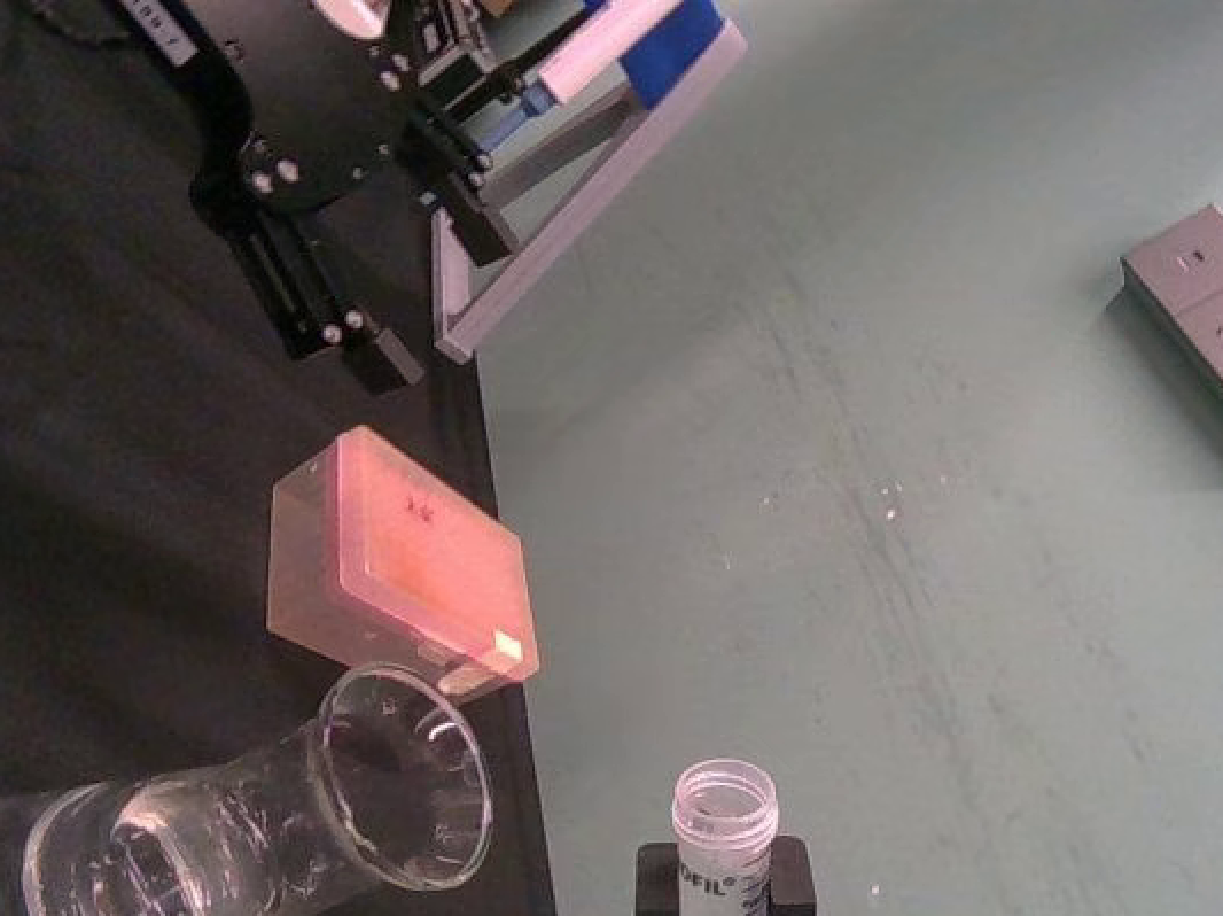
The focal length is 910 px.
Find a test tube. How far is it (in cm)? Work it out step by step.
Pixel: (726, 816)
Opposite edges: (680, 906), (767, 906)
Size in the image = 767 − 680 = 87 px
Physical size ≈ 1.4 cm
Distance = focal length × physical size ÷ size in the image = 910 × 1.4 ÷ 87 = 14.6 cm
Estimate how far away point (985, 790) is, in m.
0.705
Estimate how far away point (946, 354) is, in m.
0.879
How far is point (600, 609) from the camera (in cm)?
95.7
